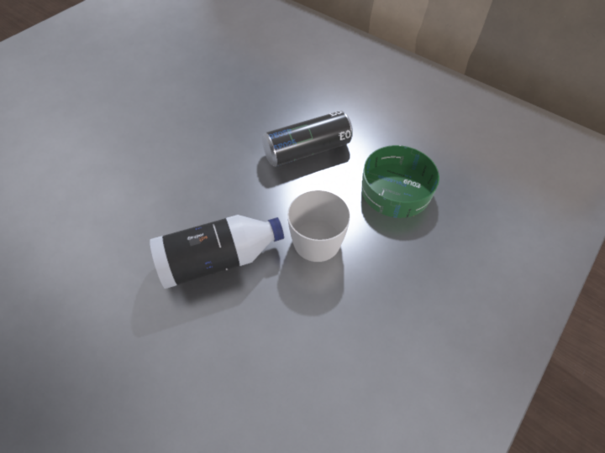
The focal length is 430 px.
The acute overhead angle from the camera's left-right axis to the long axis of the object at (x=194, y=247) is 20°.
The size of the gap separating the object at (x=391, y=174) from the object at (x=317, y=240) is 59 mm.
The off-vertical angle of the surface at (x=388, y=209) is 4°.
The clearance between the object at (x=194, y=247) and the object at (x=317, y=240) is 8 mm.
